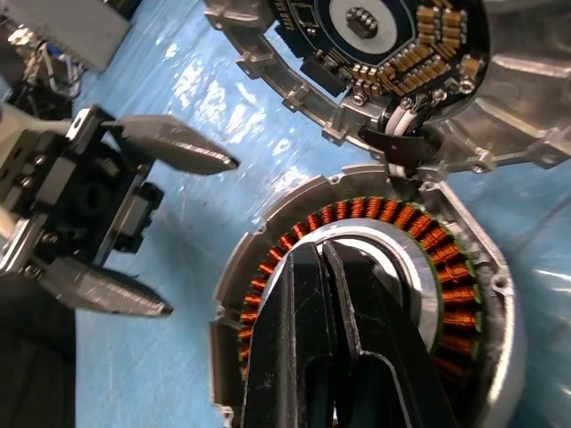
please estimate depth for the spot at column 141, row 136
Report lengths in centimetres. 13.4 cm
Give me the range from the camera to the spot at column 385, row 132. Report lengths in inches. 3.5 in
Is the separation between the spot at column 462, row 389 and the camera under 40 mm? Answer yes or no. No
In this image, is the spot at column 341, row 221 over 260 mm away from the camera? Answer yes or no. No
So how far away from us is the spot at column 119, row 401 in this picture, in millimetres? 190 mm
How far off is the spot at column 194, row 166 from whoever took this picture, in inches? 5.2 in
